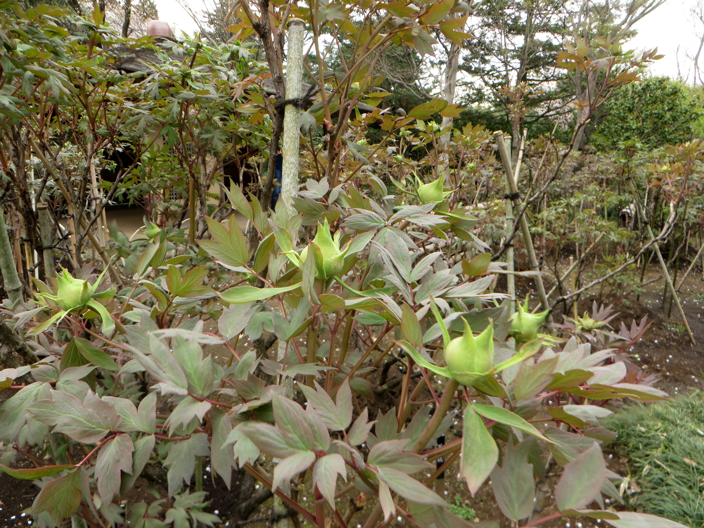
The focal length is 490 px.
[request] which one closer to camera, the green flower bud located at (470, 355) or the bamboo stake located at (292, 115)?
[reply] the green flower bud
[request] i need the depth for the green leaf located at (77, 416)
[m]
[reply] about 0.519 meters
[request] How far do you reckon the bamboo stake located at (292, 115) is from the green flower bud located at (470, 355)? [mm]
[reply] about 689 millimeters
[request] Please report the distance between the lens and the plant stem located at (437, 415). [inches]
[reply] about 19.6 inches
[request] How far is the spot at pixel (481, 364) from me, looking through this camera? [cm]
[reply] about 41.5 centimeters
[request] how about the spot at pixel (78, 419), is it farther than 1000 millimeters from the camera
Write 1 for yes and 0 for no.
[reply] 0
